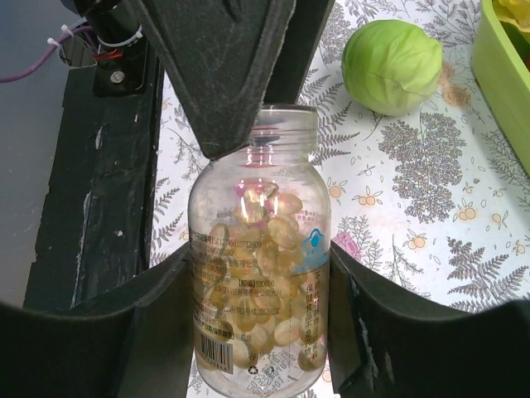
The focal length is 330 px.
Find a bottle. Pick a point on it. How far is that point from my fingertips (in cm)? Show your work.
Where the fingertips would meet: at (262, 244), depth: about 14.9 cm
Bottle: at (258, 207), depth: about 9.6 cm
Ahead = object depth - fingertip depth = 9.6 - 14.9 = -5.3 cm
Right of the fingertips: about -0.1 cm
Down from the fingertips: about -1.8 cm
Distance = sqrt(ahead^2 + right^2 + down^2) = sqrt((-5.3)^2 + (-0.1)^2 + (-1.8)^2) = 5.6 cm
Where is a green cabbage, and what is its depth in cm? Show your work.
Position in the image: (391, 60)
Edges: (344, 52), (437, 81)
Span in the image = sqrt((437 - 344)^2 + (81 - 52)^2) = 97 px
Physical span: about 9.2 cm
Depth = focal length * physical span / span in the image = 330 * 9.2 / 97 = 31.3 cm
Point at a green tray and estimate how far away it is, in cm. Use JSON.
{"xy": [501, 49], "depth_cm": 29.4}
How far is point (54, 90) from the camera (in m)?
0.43
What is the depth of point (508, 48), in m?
0.29
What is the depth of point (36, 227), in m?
0.36
